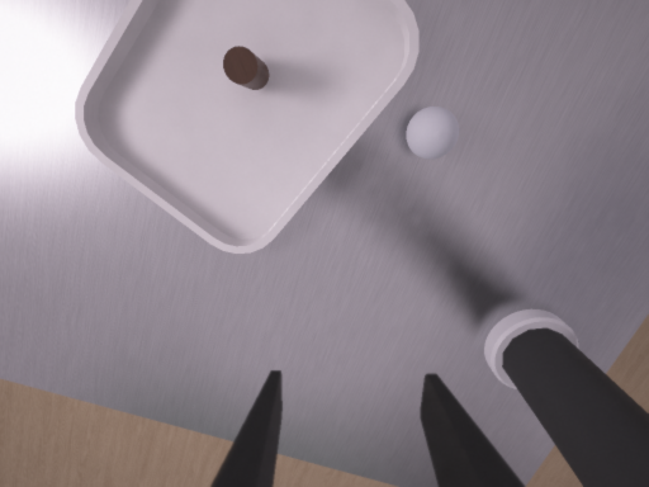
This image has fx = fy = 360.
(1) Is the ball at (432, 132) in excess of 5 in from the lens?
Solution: Yes
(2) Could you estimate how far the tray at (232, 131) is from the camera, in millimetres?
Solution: Close to 327 mm.
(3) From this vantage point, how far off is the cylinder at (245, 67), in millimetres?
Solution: Somewhere near 263 mm.
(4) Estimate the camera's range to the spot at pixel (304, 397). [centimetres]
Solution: Roughly 42.3 cm.
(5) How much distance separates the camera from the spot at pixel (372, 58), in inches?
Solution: Maybe 12.1 in.
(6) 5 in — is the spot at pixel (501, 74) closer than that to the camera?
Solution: No
